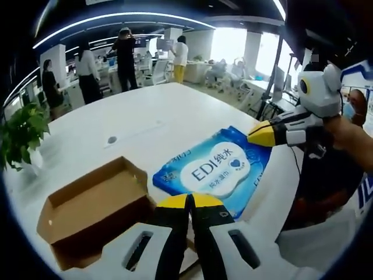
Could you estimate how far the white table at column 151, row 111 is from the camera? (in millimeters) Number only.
605
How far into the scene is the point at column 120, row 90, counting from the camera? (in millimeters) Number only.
2389
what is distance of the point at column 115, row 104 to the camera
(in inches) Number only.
26.0
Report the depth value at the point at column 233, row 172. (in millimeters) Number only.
156
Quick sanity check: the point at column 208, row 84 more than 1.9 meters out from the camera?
Yes.
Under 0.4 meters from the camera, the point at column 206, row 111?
No.
